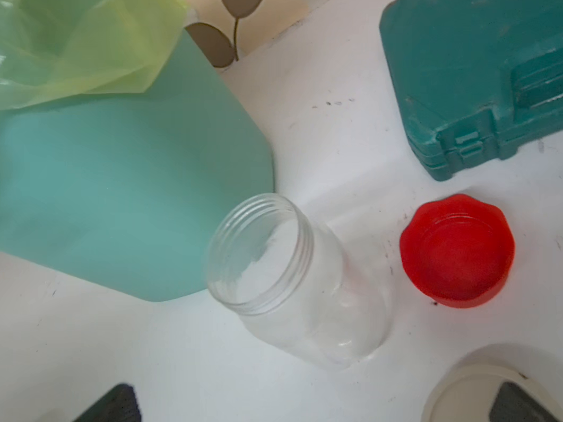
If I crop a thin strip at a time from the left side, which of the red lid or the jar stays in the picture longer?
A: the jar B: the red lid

B

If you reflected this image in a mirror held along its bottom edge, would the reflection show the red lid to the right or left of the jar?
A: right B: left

A

